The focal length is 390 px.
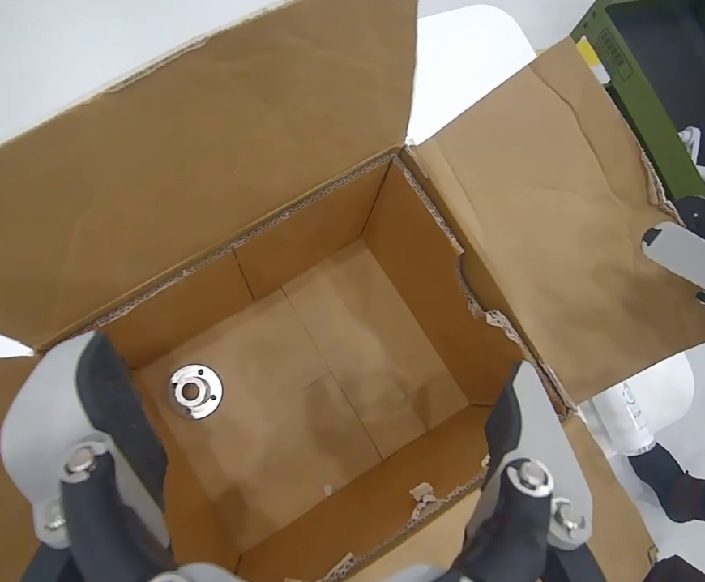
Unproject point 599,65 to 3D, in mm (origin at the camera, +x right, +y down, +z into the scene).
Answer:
(636, -581, 1095)

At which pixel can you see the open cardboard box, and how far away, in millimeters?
(175,141), 201 millimeters

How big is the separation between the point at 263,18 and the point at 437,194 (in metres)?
0.172

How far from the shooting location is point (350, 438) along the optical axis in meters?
0.401

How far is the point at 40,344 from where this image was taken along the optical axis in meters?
0.233

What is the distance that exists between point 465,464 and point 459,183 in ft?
0.698

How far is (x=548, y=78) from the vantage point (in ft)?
0.952

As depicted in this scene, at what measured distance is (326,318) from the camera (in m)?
0.431

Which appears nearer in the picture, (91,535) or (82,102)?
(91,535)

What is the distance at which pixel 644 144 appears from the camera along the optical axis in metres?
0.848

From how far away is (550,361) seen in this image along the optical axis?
294 millimetres

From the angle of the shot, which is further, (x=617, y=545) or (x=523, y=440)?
(x=617, y=545)

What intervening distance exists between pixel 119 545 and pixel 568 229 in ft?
1.041

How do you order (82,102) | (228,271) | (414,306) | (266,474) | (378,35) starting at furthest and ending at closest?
(414,306) > (266,474) > (228,271) > (378,35) > (82,102)

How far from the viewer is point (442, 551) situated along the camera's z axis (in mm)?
237

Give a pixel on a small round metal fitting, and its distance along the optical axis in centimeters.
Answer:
(197, 391), 38.8 centimeters

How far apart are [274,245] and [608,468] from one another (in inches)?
11.86

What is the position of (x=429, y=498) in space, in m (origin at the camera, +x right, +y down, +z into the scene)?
(0.055, 0.146, 0.262)

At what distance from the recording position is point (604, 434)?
0.445 metres
